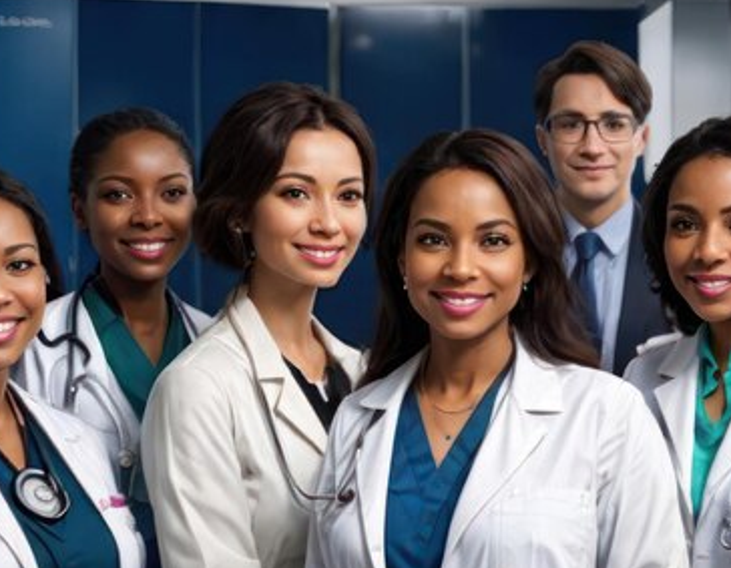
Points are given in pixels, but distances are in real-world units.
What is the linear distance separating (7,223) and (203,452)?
0.49m

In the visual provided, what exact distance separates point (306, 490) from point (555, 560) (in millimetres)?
488

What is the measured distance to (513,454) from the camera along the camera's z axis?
1.80m

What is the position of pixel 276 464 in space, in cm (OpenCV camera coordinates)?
(-14, 29, 205)

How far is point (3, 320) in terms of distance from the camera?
204 centimetres

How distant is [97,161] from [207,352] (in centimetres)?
82

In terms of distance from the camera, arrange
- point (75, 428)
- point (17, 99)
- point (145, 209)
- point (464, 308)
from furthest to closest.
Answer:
point (17, 99) > point (145, 209) > point (75, 428) > point (464, 308)

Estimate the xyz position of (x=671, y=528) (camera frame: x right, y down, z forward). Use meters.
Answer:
(0.43, 0.34, 1.76)

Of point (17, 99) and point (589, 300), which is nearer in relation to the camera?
point (589, 300)

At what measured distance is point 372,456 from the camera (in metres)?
1.88

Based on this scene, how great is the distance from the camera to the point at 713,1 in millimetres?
5927

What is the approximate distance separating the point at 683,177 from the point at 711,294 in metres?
0.20

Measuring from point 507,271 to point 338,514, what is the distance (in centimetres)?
43

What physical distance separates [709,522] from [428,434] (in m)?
0.44

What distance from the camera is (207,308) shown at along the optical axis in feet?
22.5

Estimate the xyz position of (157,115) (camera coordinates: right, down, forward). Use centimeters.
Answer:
(-45, -37, 283)

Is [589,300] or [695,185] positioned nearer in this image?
[695,185]

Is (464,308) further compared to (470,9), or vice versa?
(470,9)

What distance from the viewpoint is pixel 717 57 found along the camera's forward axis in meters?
5.93

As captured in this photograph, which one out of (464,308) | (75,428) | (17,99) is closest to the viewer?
(464,308)

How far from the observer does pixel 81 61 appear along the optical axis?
677 centimetres

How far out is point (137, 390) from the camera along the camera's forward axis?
8.33ft

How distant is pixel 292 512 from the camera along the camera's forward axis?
2046mm
